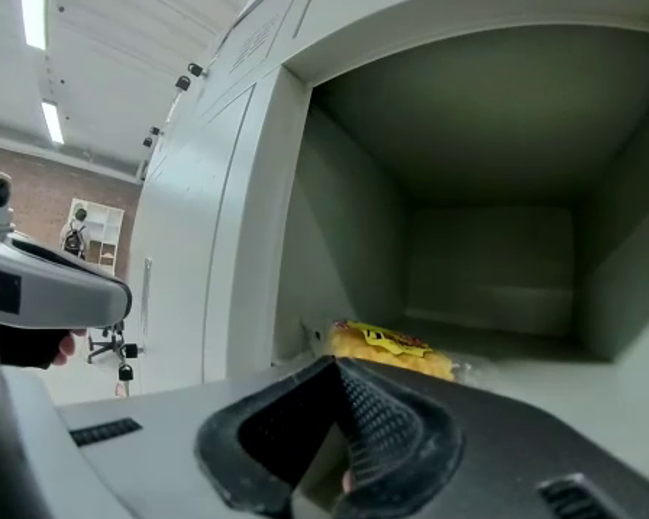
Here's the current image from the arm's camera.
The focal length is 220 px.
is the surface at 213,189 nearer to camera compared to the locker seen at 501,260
Yes.
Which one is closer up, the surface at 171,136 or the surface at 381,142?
surface at 381,142
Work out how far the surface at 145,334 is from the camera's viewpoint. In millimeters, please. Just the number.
248
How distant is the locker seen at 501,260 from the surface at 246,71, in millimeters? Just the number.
457
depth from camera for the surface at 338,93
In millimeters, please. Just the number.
162
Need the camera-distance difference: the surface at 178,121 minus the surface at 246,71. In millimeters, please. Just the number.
165
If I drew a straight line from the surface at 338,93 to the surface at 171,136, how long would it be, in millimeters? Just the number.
344
